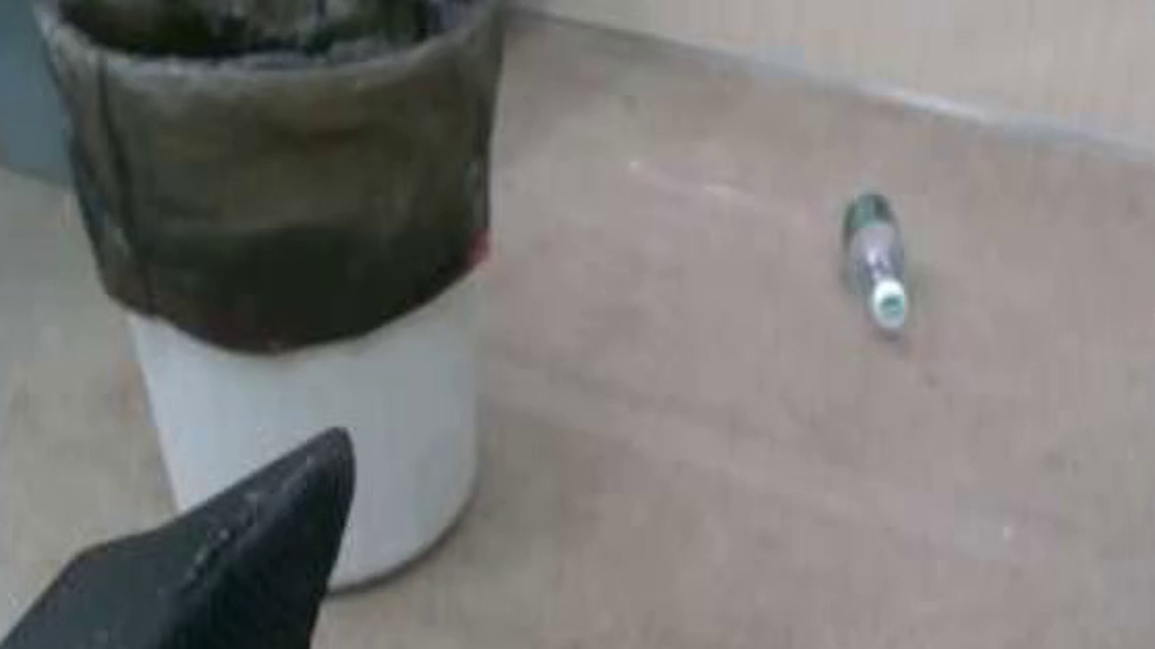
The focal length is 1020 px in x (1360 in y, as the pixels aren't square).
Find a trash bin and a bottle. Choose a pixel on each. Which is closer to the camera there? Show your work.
Trash bin: at (280, 98), depth ≈ 48.9 cm
Bottle: at (874, 254), depth ≈ 95.9 cm
Comparison: 48.9 < 95.9
Answer: trash bin
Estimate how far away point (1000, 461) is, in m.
0.768
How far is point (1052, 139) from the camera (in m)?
1.382
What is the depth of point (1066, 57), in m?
1.407
